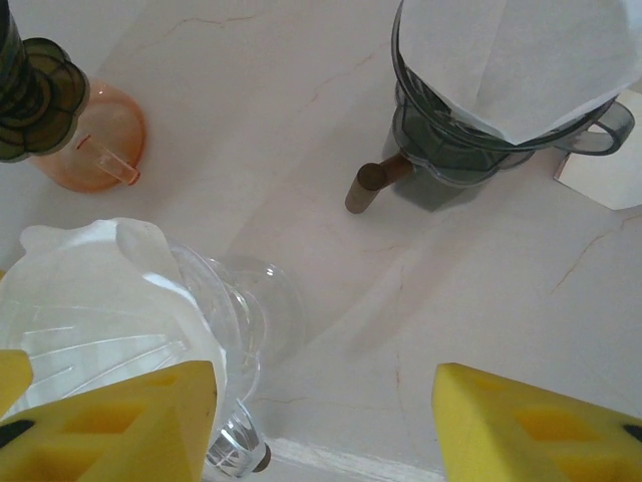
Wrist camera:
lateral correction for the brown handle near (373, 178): right
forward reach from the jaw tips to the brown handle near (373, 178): 179mm
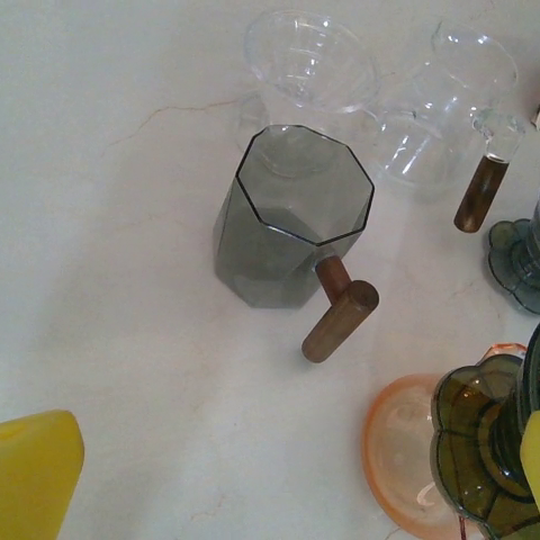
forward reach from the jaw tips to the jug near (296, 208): 167mm
